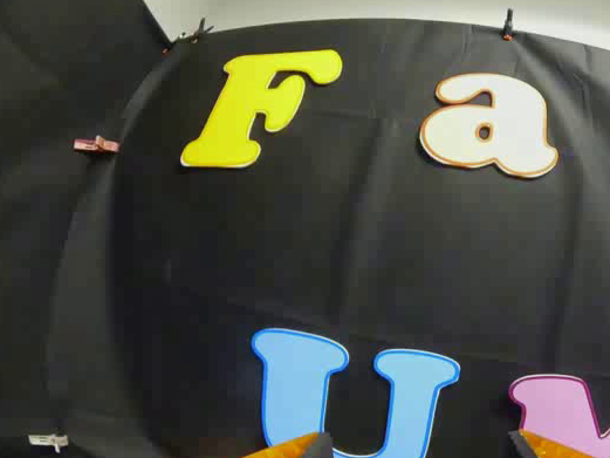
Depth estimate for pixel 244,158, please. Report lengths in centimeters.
About 67.5 centimeters.
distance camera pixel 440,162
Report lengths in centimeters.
About 53.8 centimeters.
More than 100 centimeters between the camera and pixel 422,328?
No.
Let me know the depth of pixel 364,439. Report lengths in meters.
About 0.475 meters.
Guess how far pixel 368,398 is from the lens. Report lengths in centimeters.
About 48.8 centimeters.
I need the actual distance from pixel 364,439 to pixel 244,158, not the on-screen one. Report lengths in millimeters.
About 569 millimeters.
